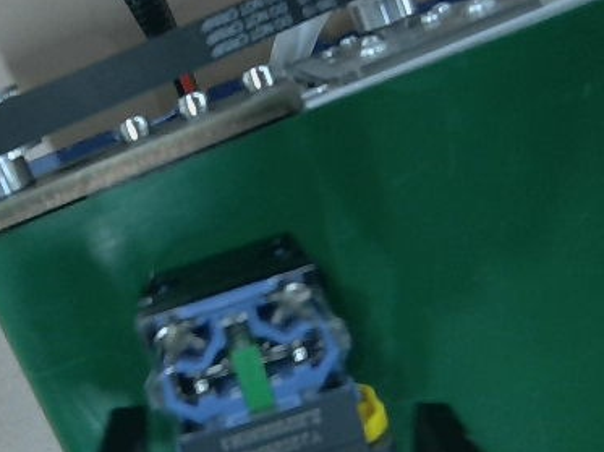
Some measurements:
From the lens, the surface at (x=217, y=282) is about 15.1 cm away.
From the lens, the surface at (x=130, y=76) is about 15.4 cm away.
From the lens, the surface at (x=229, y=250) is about 15.8 cm away.
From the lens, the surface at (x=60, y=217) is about 15.0 cm away.
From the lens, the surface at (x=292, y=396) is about 14.8 cm away.
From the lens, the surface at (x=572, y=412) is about 18.1 cm away.
